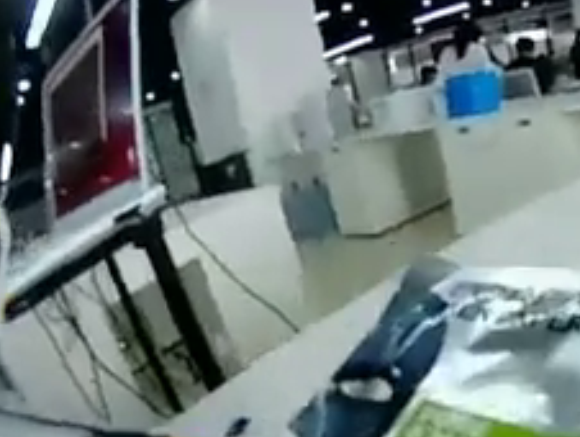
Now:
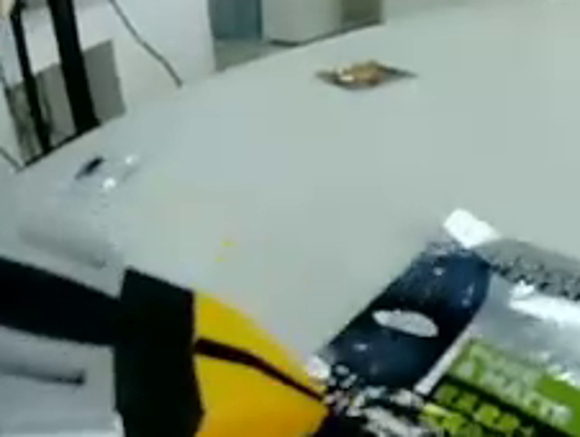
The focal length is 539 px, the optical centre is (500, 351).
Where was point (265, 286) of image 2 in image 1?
out of view
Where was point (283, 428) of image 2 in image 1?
moved
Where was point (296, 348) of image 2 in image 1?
out of view
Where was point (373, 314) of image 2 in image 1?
moved
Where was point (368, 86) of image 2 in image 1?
hidden
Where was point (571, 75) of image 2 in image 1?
out of view
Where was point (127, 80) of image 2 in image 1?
[222, 296]
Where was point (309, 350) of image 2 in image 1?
out of view
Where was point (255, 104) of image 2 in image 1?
hidden
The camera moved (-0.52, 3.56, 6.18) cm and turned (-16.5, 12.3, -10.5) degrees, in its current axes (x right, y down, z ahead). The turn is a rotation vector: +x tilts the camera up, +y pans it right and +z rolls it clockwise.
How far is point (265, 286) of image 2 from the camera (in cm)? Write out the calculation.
In image 1: out of view, so can't triangulate
Depth ≈ 19.8 cm
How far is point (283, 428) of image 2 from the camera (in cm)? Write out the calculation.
In image 1: it moved, so can't triangulate
Depth ≈ 13.2 cm
